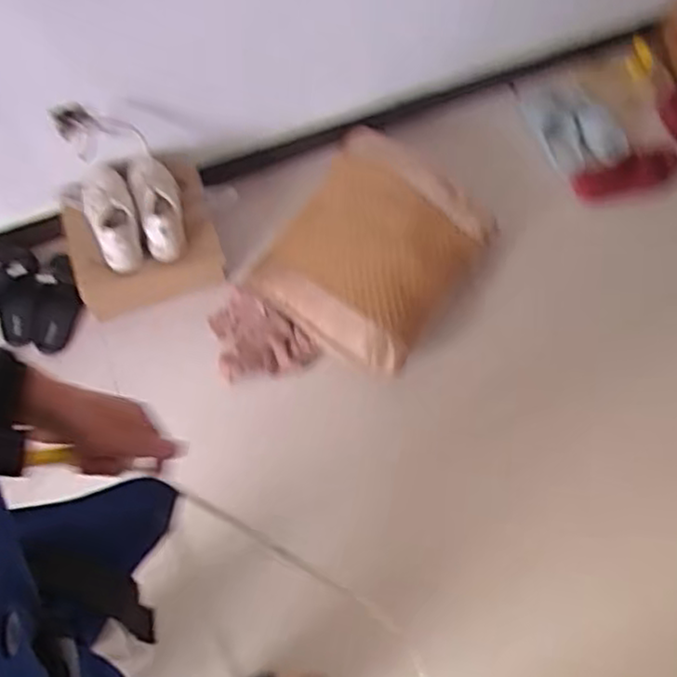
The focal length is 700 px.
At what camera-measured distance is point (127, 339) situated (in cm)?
167.6

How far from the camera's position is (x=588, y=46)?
2087mm

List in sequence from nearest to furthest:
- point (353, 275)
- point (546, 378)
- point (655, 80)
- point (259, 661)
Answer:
1. point (259, 661)
2. point (546, 378)
3. point (353, 275)
4. point (655, 80)

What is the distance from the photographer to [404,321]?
1582 mm

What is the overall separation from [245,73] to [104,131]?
33.6cm

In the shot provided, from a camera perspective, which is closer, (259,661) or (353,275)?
(259,661)

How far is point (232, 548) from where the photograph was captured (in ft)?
4.647

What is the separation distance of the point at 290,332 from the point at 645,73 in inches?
48.80

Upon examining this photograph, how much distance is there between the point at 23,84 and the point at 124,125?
0.207m

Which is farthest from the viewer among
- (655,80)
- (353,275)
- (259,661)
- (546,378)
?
(655,80)

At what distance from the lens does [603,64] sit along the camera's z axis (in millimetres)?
1974

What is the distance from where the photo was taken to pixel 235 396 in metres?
1.618

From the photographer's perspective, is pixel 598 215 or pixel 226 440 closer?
pixel 226 440

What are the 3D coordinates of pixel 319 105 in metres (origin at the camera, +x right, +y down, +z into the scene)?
(-0.044, -0.543, 1.640)

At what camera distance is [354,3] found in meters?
1.323

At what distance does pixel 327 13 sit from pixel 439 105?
2.626 feet

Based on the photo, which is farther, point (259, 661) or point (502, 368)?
point (502, 368)

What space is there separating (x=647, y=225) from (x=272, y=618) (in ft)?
4.369

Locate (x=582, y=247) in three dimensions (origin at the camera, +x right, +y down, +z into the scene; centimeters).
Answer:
(64.0, -23.8, 184.5)

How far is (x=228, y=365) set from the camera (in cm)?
164.2

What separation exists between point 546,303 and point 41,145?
1308mm

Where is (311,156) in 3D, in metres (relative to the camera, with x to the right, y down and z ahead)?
(-0.067, -0.462, 1.789)

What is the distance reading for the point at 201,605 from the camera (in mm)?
1354
